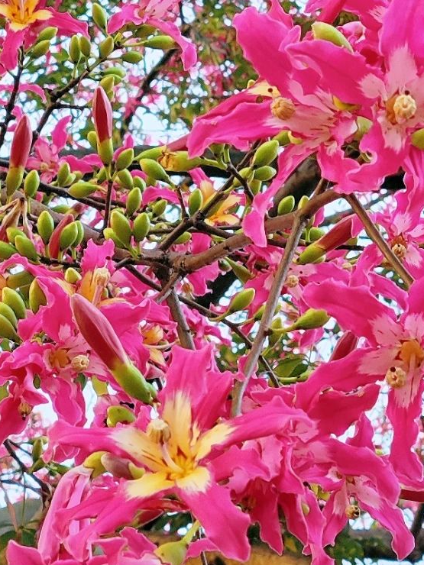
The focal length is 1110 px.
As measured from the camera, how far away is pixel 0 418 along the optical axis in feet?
3.03

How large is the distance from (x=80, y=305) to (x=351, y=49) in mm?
237

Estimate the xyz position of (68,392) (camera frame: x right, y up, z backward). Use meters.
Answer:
(-0.11, -0.09, -0.89)

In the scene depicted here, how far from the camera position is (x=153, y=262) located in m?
0.90

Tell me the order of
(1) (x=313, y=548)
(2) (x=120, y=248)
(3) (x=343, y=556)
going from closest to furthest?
(1) (x=313, y=548) → (2) (x=120, y=248) → (3) (x=343, y=556)

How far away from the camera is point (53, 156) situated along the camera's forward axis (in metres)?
1.34

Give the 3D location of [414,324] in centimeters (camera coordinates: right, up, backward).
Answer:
(13, -3, -71)

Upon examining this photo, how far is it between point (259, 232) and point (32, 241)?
0.22 meters

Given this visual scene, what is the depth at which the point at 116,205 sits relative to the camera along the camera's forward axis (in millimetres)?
1000

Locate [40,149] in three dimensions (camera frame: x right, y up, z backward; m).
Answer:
(-0.21, 0.16, -1.35)

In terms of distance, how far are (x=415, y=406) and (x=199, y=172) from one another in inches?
17.8

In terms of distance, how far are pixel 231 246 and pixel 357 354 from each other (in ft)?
0.58

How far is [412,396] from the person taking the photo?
2.44 feet

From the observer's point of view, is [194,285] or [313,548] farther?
[194,285]

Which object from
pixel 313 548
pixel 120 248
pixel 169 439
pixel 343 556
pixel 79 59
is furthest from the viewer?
pixel 343 556

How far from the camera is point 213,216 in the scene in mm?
1048

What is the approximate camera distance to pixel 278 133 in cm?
79

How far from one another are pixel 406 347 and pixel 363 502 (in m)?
0.13

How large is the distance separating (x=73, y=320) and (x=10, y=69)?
569mm

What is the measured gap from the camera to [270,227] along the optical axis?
33.6 inches

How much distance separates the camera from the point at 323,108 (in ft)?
2.37

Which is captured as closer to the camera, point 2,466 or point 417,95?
point 417,95

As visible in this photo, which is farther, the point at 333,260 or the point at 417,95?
the point at 333,260
